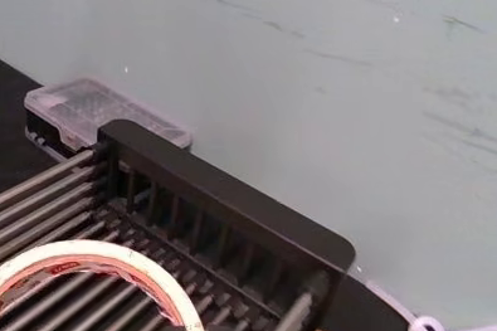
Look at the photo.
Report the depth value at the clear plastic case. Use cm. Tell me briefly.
The clear plastic case sits about 49.2 cm away.

